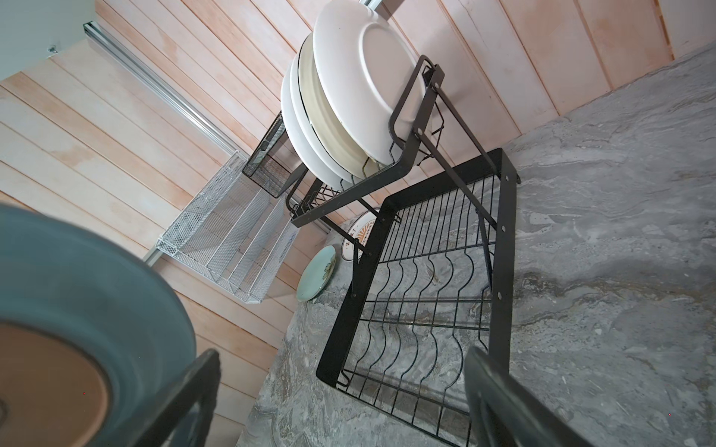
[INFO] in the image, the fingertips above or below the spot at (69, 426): above
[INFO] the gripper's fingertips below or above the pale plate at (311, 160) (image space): below
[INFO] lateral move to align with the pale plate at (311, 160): 3.2 cm to the left
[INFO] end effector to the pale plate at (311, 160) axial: 24.5 cm
